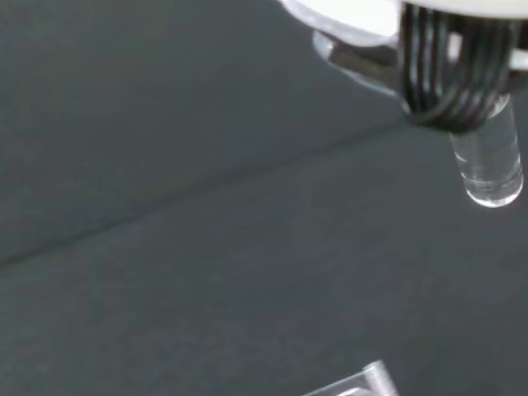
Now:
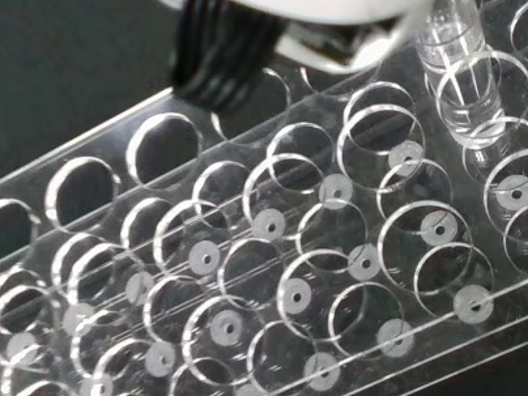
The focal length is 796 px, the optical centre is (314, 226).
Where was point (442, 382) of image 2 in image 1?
out of view
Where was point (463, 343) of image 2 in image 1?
out of view
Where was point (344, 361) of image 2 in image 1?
out of view
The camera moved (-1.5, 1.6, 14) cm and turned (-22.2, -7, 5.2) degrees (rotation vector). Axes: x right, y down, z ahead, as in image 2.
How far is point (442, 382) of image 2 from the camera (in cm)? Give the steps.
Same point in image 1: out of view, so can't triangulate
Depth ≈ 22.3 cm
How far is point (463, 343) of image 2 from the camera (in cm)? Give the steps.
Same point in image 1: out of view, so can't triangulate
Depth ≈ 22.3 cm
